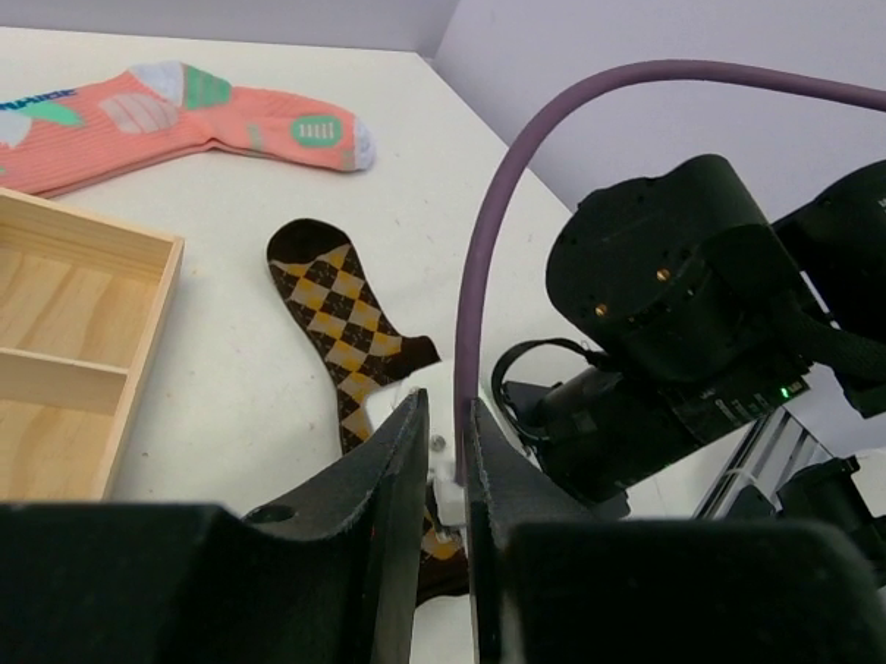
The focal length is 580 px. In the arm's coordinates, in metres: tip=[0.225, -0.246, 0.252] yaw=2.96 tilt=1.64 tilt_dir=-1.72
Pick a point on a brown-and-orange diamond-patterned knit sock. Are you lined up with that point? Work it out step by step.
Brown-and-orange diamond-patterned knit sock: pixel (317, 273)
Going straight down, the gripper lands at: (245, 648)
Offset right in the image ≈ -0.022 m (as if seen from straight overhead; perspective puts the point's pixel right of the landing spot)
Offset up in the image ≈ 0.273 m
Image right, in the arm's axes = (cos(yaw), sin(yaw)) = (cos(2.96), sin(2.96)) = (-0.984, 0.181)
Image up, in the arm's axes = (-sin(yaw), cos(yaw)) = (-0.181, -0.984)
Move = offset right × image right + offset up × image up = -0.022 × (-0.984, 0.181) + 0.273 × (-0.181, -0.984) = (-0.028, -0.273) m
Goal = tip + move = (0.225, -0.246) + (-0.028, -0.273) = (0.197, -0.519) m
Length of the move = √((-0.028)² + (-0.273)²) = 0.274 m
Lined up (within 0.02 m)? 0.274 ≥ 0.02, so no
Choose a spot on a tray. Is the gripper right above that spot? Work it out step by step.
Tray: pixel (85, 280)
Going straight down, the gripper lands at: (245, 648)
Offset right in the image ≈ -0.163 m
Offset up in the image ≈ 0.198 m
Image right, in the arm's axes = (cos(yaw), sin(yaw)) = (cos(2.96), sin(2.96)) = (-0.984, 0.181)
Image up, in the arm's axes = (-sin(yaw), cos(yaw)) = (-0.181, -0.984)
Move = offset right × image right + offset up × image up = -0.163 × (-0.984, 0.181) + 0.198 × (-0.181, -0.984) = (0.125, -0.224) m
Goal = tip + move = (0.225, -0.246) + (0.125, -0.224) = (0.350, -0.470) m
Length of the move = √(0.125² + (-0.224)²) = 0.257 m
Lined up (within 0.02 m)? 0.257 ≥ 0.02, so no
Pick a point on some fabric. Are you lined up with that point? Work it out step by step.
Fabric: pixel (66, 138)
Going straight down, the gripper lands at: (245, 648)
Offset right in the image ≈ -0.227 m
Offset up in the image ≈ 0.312 m
Image right, in the arm's axes = (cos(yaw), sin(yaw)) = (cos(2.96), sin(2.96)) = (-0.984, 0.181)
Image up, in the arm's axes = (-sin(yaw), cos(yaw)) = (-0.181, -0.984)
Move = offset right × image right + offset up × image up = -0.227 × (-0.984, 0.181) + 0.312 × (-0.181, -0.984) = (0.167, -0.348) m
Goal = tip + move = (0.225, -0.246) + (0.167, -0.348) = (0.392, -0.594) m
Length of the move = √(0.167² + (-0.348)²) = 0.386 m
Lined up (within 0.02 m)? 0.386 ≥ 0.02, so no
